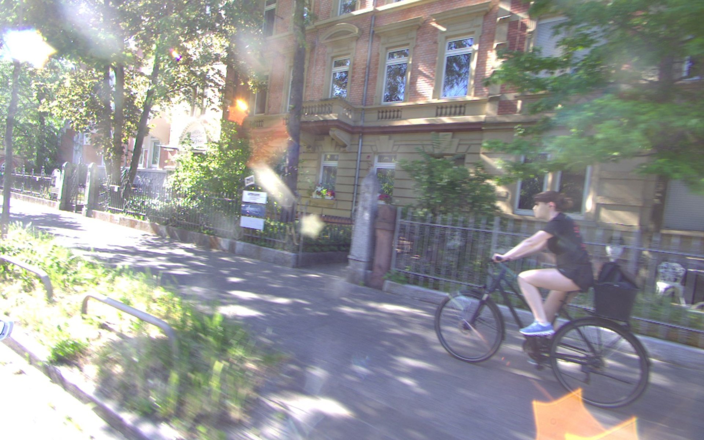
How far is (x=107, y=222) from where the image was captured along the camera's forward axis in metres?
12.6

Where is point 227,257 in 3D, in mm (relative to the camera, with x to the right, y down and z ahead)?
(-2869, 603, 8222)

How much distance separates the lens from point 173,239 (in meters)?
10.2

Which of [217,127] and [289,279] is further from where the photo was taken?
[217,127]

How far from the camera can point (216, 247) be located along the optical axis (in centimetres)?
905

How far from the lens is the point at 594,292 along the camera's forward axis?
297cm

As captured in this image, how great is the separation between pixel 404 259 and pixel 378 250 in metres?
0.48

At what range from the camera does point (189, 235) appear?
972 cm

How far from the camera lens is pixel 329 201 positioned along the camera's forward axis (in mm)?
14221

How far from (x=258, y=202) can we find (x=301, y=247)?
1624mm

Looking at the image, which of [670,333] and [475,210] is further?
[475,210]

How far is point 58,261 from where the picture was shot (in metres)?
5.54

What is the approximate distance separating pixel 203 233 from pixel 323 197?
5.70m

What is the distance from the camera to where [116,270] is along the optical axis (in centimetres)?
595

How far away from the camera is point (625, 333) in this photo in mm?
2961

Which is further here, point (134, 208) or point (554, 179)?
point (134, 208)

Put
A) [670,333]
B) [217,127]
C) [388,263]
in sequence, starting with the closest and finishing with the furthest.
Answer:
1. [670,333]
2. [388,263]
3. [217,127]

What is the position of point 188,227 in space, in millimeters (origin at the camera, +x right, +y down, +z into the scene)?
(-4619, -77, 10109)

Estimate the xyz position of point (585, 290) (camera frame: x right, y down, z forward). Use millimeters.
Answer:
(1919, 485, 2999)

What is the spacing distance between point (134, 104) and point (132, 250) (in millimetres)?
6691

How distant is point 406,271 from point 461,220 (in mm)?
1835

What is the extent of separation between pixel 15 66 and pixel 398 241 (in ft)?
23.3

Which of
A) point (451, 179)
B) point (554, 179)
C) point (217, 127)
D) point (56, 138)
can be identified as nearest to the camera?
point (451, 179)
